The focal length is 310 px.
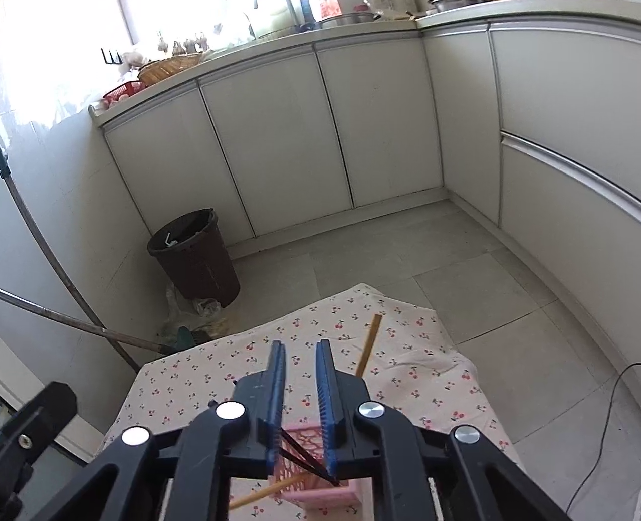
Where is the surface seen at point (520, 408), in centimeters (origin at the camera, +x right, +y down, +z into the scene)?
(45.1, 31.6, 51.9)

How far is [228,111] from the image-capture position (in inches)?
36.79

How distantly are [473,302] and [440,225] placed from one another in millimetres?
438

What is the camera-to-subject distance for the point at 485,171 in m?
0.891

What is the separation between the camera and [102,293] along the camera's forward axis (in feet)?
2.378

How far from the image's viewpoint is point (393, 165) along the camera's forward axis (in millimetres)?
1153

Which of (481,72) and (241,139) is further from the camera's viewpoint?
(241,139)

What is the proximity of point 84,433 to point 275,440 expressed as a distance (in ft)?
1.918

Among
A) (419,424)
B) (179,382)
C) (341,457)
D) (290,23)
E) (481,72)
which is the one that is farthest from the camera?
(290,23)

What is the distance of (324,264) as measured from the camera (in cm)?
112.8

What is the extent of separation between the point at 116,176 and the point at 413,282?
1.106 metres

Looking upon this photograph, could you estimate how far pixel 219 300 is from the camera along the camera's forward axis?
101.2cm

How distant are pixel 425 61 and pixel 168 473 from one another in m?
1.262

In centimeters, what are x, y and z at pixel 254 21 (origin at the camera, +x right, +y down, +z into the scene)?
(-28.7, -114.3, 112.2)

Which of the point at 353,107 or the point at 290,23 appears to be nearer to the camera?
the point at 353,107

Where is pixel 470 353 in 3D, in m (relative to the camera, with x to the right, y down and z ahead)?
(0.378, 0.225, 0.680)

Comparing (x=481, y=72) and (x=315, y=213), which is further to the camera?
(x=315, y=213)

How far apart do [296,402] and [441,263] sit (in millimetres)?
756

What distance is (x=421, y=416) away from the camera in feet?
1.126

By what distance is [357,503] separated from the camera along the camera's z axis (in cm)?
26.5

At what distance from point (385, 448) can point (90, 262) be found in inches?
36.70

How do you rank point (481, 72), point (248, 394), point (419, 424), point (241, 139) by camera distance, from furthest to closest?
point (241, 139) → point (481, 72) → point (419, 424) → point (248, 394)

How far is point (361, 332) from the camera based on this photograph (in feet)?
1.557
